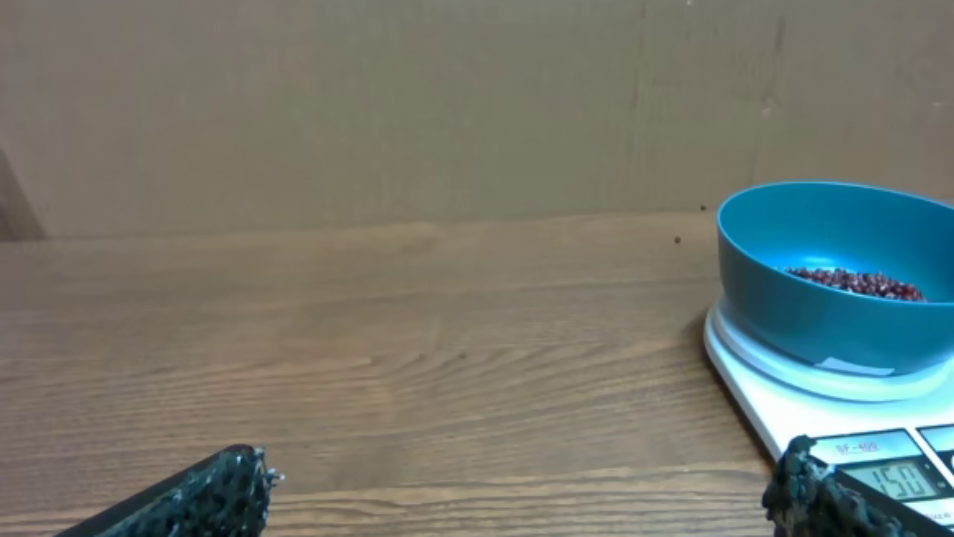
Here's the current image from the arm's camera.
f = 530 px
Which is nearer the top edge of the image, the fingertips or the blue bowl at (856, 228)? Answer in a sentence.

The blue bowl at (856, 228) is nearer the top of the image than the fingertips.

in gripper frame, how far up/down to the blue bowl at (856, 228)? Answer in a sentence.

The TCP, moving up or down in gripper coordinates to center on the blue bowl at (856, 228), needs to go 6.0 cm down.

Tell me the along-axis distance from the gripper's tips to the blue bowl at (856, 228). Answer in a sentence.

The axial distance from the jaws to the blue bowl is 30.0 cm.

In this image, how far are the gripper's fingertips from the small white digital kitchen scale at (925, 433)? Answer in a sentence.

The gap from the gripper tips to the small white digital kitchen scale is around 29.9 cm.

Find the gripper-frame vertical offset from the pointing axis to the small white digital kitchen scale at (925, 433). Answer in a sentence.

For the arm to point straight at the small white digital kitchen scale at (925, 433), its up/down shift in the gripper's frame is 12.8 cm down.

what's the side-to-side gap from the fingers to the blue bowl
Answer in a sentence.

Measured sideways from the fingers, the position of the blue bowl is 24.5 cm to the right.

